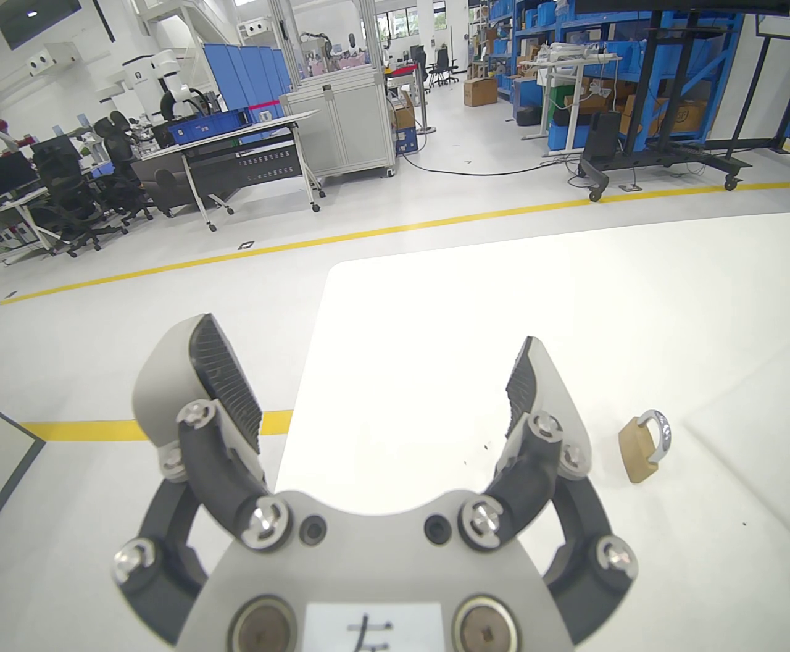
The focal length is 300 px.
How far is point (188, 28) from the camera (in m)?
3.819
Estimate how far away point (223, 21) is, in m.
3.954
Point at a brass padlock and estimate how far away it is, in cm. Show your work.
Pixel: (640, 454)
Endpoints: (637, 418), (655, 470)
Span in the image = sqrt((655 - 637)**2 + (470 - 418)**2) = 55 px
Physical span ~ 4.1 cm
Depth = focal length * physical span / span in the image = 300 * 4.1 / 55 = 22.4 cm
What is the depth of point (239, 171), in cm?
272.1
